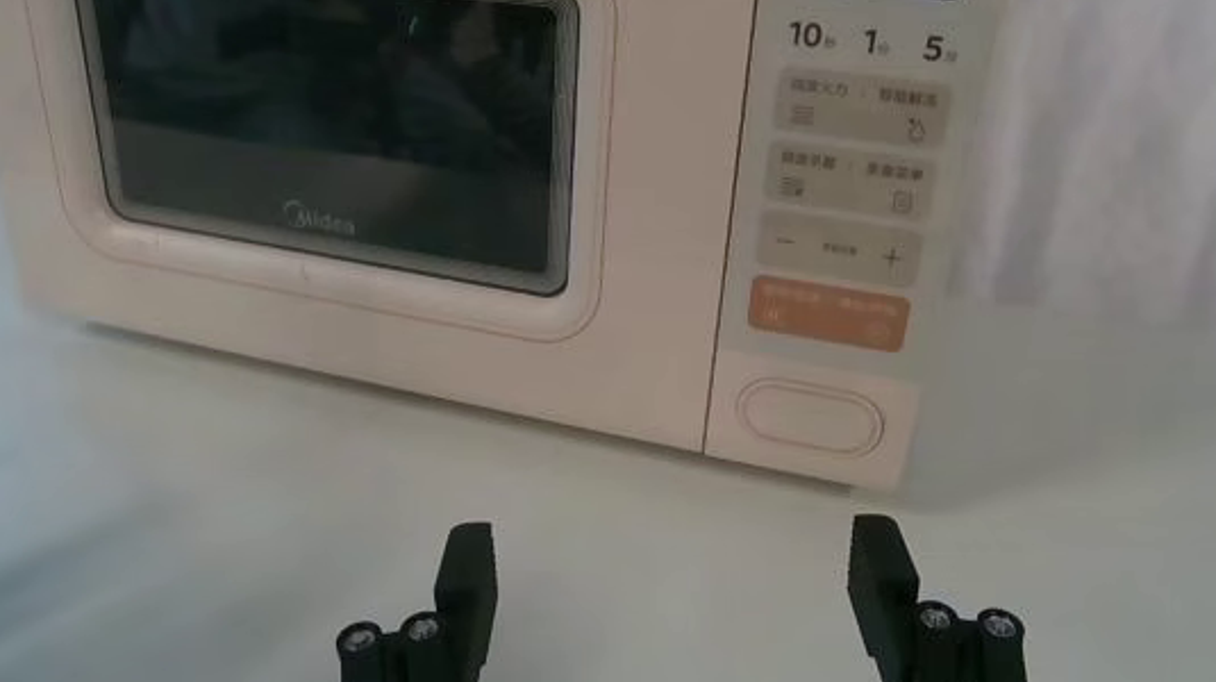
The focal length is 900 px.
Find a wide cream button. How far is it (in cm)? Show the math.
Location: (812, 414)
Opposite edges: (737, 404), (883, 428)
Size in the image = √((883 - 737)² + (428 - 404)²) = 148 px
Real size ≈ 5.7 cm
Distance = focal length · real size / size in the image = 900 · 5.7 / 148 = 34.7 cm
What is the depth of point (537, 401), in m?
0.39
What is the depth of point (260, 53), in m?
0.37
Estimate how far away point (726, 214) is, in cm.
33.3
